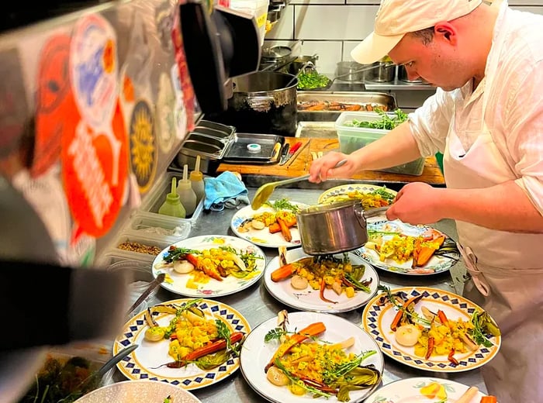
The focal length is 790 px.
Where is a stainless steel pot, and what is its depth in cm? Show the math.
Pixel: (334, 227)
Endpoints: (300, 235), (387, 208)
Apparent size = √((387 − 300)² + (235 − 208)²) = 91 px
Real size ≈ 18.6 cm
Distance = focal length × real size / apparent size = 790 × 18.6 / 91 = 161.5 cm
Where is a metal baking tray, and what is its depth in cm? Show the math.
Pixel: (340, 101)
Endpoints: (298, 106), (395, 99)
Apparent size = √((395 − 298)² + (106 − 99)²) = 97 px
Real size ≈ 33.1 cm
Distance = focal length × real size / apparent size = 790 × 33.1 / 97 = 269.6 cm
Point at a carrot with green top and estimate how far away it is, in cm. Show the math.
Pixel: (205, 350)
Endpoints: (168, 367), (243, 334)
Apparent size = √((243 − 168)² + (367 − 334)²) = 82 px
Real size ≈ 14.3 cm
Distance = focal length × real size / apparent size = 790 × 14.3 / 82 = 137.8 cm
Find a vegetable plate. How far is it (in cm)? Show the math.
Pixel: (432, 328)
Endpoints: (362, 313), (499, 346)
Apparent size = √((499 − 362)² + (346 − 313)²) = 141 px
Real size ≈ 25.9 cm
Distance = focal length × real size / apparent size = 790 × 25.9 / 141 = 145.1 cm
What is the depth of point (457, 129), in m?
1.578
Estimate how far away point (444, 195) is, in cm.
144.4
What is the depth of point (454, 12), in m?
1.424
